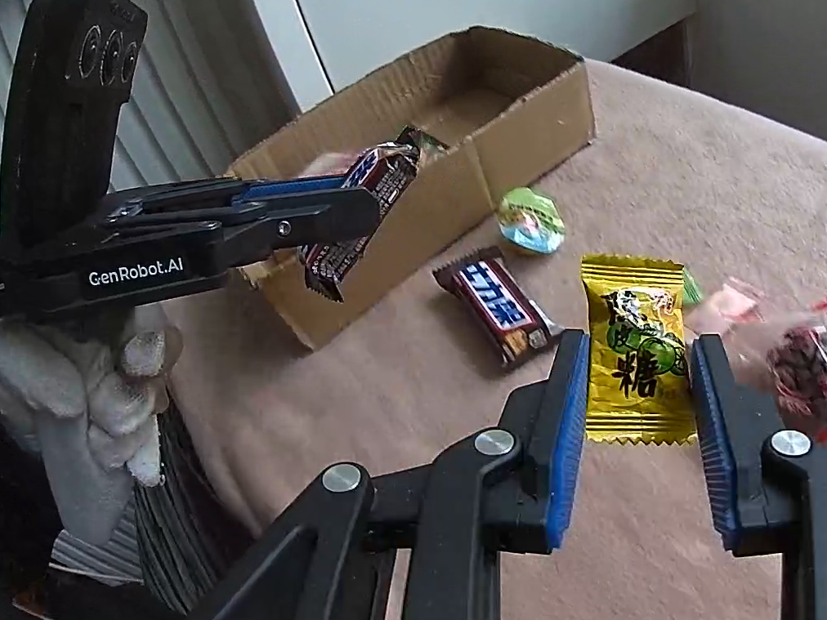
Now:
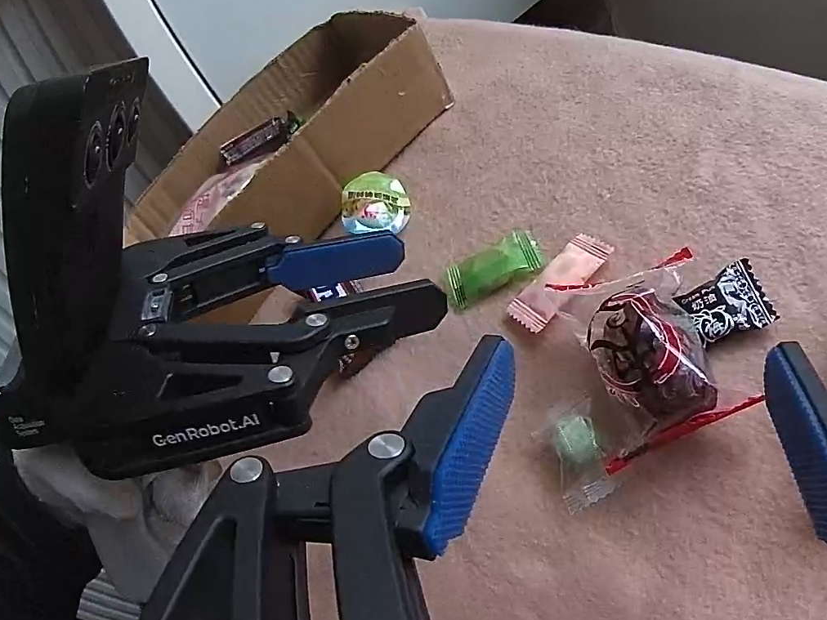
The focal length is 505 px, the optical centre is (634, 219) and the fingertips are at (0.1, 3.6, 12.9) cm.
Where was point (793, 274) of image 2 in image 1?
out of view
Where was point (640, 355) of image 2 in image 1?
[815, 373]
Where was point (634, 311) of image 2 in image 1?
[811, 341]
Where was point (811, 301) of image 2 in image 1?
out of view
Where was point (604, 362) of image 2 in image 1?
[785, 377]
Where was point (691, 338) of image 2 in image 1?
out of view
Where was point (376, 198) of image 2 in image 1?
[533, 213]
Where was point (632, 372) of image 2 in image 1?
[808, 387]
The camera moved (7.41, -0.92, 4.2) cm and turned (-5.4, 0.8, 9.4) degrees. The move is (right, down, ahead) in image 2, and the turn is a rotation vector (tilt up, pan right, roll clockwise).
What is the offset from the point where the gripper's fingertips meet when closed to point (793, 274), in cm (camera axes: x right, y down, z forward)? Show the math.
Match in image 1: out of view, so can't triangulate
Estimated depth ≈ 18.9 cm
Right of the camera ≈ 6.2 cm
Down from the camera ≈ 2.2 cm
Offset = (right, down, depth) - fingertips = (6.2, 2.2, 18.9) - (0.1, 3.6, 12.9) = (6.1, -1.4, 6.0) cm
Between the fingers? no
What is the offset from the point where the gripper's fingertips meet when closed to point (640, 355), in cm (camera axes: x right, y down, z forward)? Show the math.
Match in image 1: (815, 373)
Lens distortion: too large to triangulate
Estimated depth ≈ 14.6 cm
Right of the camera = (x - centre x) · depth / focal length = (640 - 634) · 14.6 / 505 = 0.2 cm
Down from the camera = (y - centre y) · depth / focal length = (355 - 219) · 14.6 / 505 = 3.9 cm
Offset = (right, down, depth) - fingertips = (0.2, 3.9, 14.6) - (0.1, 3.6, 12.9) = (0.1, 0.3, 1.7) cm
Between the fingers? no
